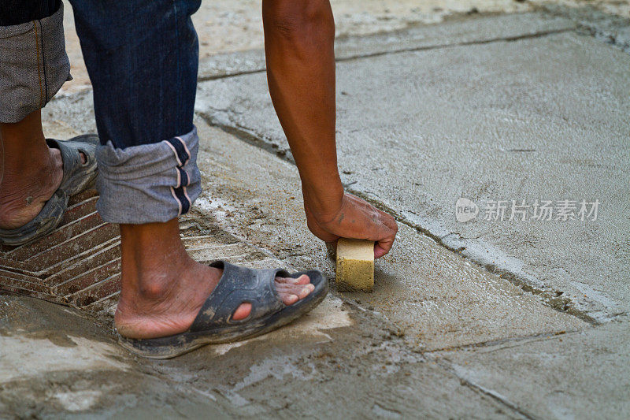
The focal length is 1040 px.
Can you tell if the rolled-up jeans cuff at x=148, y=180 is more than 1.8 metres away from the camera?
no
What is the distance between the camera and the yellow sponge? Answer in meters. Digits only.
1.45
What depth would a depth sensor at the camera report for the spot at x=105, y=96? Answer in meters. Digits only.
1.25
